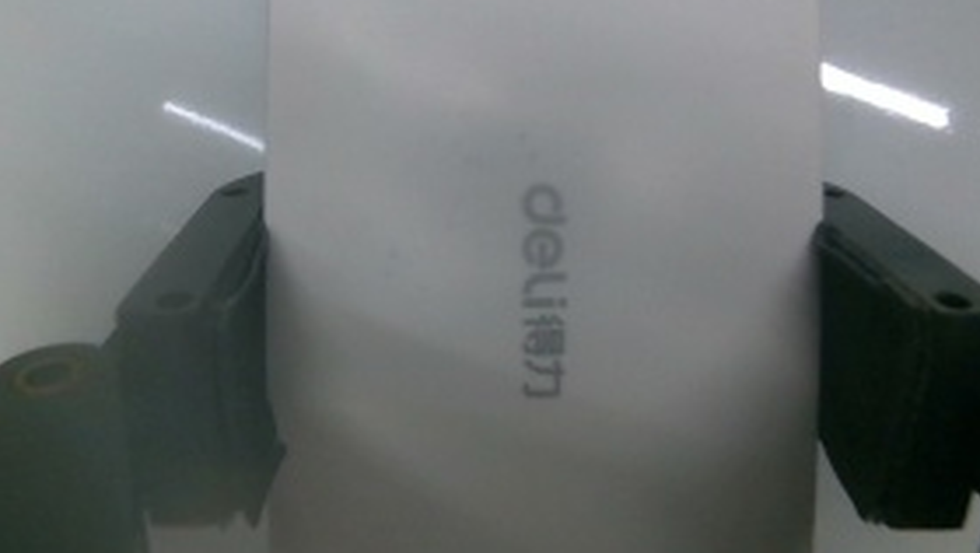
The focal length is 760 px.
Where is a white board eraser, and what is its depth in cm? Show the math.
Position in the image: (544, 162)
Edge pixels: (267, 175), (817, 175)
Span in the image = 817 - 267 = 550 px
Actual span ≈ 6.0 cm
Distance = focal length × actual span / span in the image = 760 × 6.0 / 550 = 8.3 cm
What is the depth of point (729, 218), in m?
0.083
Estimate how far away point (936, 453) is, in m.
0.071
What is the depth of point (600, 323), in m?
0.082
